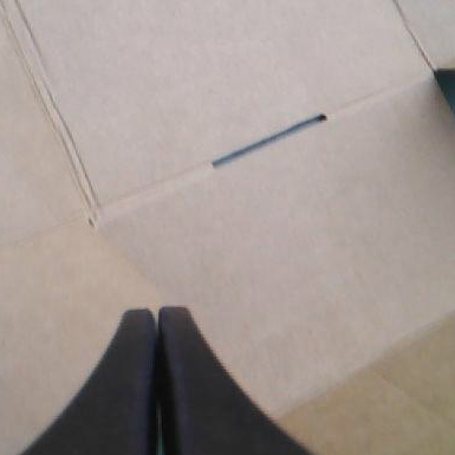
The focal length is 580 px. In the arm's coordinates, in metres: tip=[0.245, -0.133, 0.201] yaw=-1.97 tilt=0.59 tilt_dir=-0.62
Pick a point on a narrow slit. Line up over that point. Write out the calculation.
Narrow slit: at (270, 140)
Spot straight below the gripper: (111, 337)
Error right in the image ≈ 0.077 m
Error up in the image ≈ 0.089 m
Image right, in the arm's axes = (cos(yaw), sin(yaw)) = (cos(-1.97), sin(-1.97)) = (-0.389, -0.921)
Image up, in the arm's axes = (-sin(yaw), cos(yaw)) = (0.921, -0.389)
Move = error right · image right + error up · image up = 0.077 · (-0.389, -0.921) + 0.089 · (0.921, -0.389) = (0.052, -0.106) m
Goal = tip + move = (0.245, -0.133) + (0.052, -0.106) = (0.297, -0.239) m
Length of the move = √(0.052² + (-0.106)²) = 0.118 m
Lined up before moving (within 0.02 m)? 0.118 ≥ 0.02, so no
